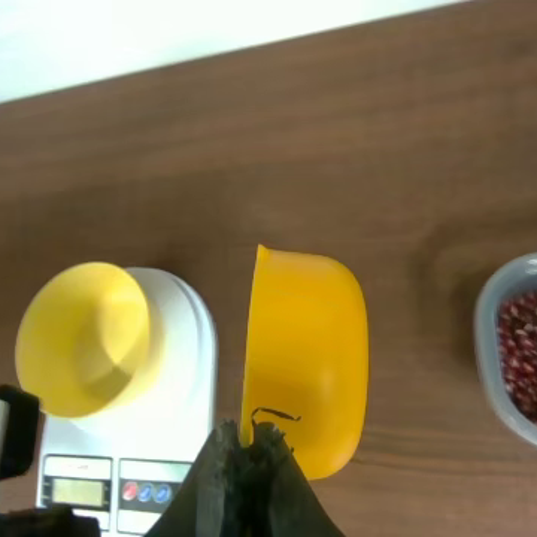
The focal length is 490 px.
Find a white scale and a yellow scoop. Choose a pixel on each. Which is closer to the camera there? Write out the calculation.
White scale: pixel (117, 454), depth ≈ 38.8 cm
Yellow scoop: pixel (306, 349), depth ≈ 11.0 cm
Compare the depths: 11.0 < 38.8
Answer: yellow scoop
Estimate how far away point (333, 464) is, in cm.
11.3
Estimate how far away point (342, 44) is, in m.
0.49
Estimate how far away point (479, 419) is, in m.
0.34
